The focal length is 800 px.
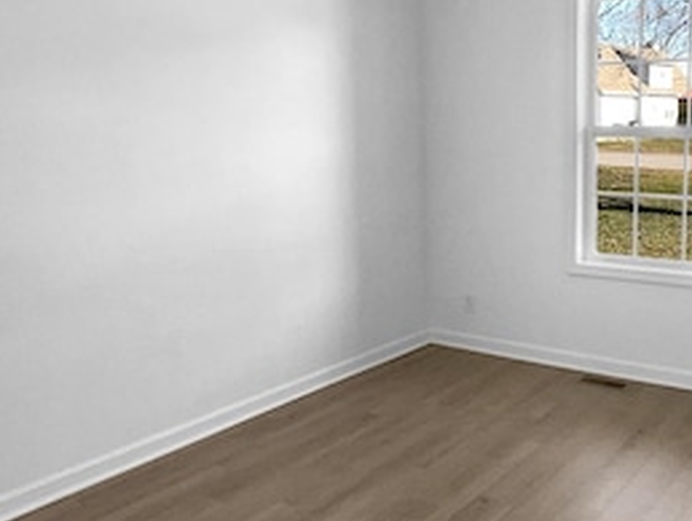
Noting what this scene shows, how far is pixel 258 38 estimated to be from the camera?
4.13m

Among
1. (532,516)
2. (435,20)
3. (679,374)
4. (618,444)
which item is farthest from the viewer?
(435,20)

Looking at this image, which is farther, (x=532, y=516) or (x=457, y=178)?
(x=457, y=178)

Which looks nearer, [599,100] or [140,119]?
[140,119]

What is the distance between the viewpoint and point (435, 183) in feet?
17.0

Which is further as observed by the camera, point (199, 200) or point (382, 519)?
point (199, 200)

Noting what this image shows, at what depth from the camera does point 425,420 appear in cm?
393

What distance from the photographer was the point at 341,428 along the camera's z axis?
3.90 meters

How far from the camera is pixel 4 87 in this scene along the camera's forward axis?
3.18m

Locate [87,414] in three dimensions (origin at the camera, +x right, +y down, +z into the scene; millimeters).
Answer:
(-1042, 650, 3479)

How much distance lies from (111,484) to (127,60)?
176 centimetres

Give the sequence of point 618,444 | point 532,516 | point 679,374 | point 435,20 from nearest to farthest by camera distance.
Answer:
point 532,516, point 618,444, point 679,374, point 435,20

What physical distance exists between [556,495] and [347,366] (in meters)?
1.94

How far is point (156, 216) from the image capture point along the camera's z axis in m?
3.71

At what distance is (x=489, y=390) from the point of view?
170 inches

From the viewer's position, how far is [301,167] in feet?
14.4

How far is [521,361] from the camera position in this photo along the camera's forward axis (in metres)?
4.84

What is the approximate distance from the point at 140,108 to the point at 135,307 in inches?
33.3

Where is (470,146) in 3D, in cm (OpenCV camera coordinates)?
(80, -70, 499)

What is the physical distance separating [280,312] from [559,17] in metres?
2.28

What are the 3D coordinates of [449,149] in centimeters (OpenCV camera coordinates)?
(68, -70, 510)

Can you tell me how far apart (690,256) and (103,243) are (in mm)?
3068

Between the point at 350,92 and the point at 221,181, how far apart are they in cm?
110
